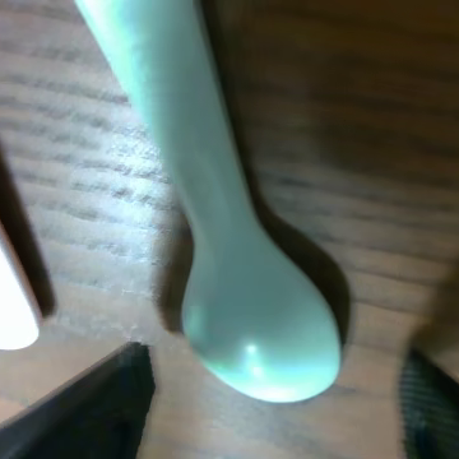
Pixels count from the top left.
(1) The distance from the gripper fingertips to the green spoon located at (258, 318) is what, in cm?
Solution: 1.7 cm
